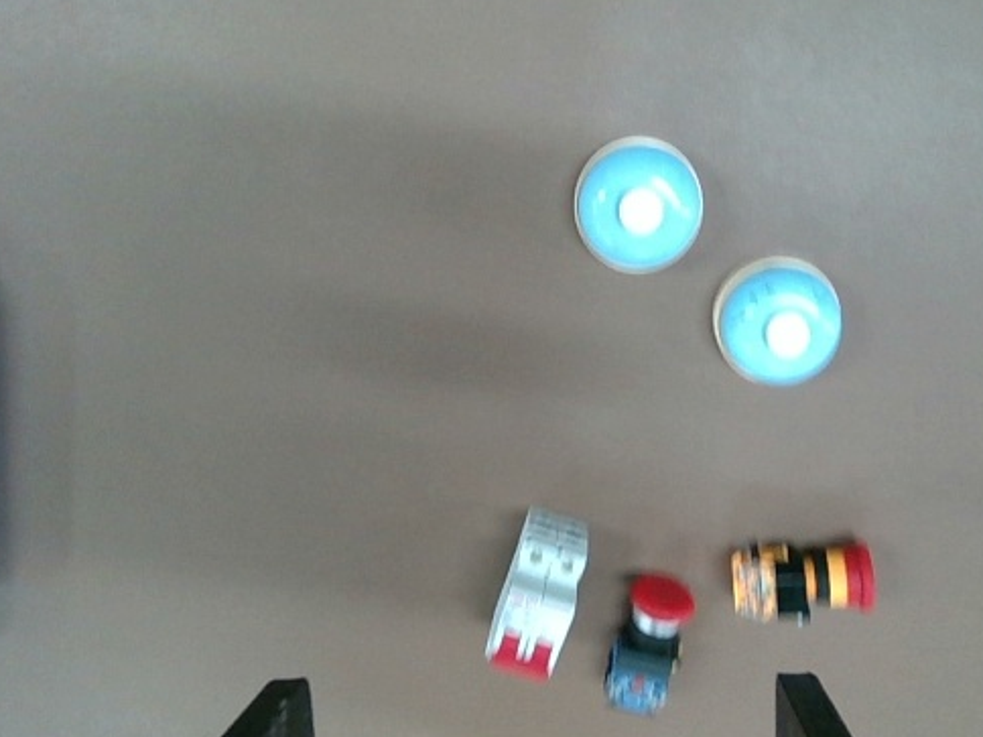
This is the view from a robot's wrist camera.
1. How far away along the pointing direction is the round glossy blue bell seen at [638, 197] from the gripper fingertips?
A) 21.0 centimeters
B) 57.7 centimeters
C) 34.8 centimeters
A
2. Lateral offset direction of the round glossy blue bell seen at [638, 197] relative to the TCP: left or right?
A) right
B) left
A
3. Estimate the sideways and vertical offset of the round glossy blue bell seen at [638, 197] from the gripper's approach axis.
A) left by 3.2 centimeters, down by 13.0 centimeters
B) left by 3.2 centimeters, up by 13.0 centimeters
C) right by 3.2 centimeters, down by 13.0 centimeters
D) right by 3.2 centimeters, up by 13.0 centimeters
D
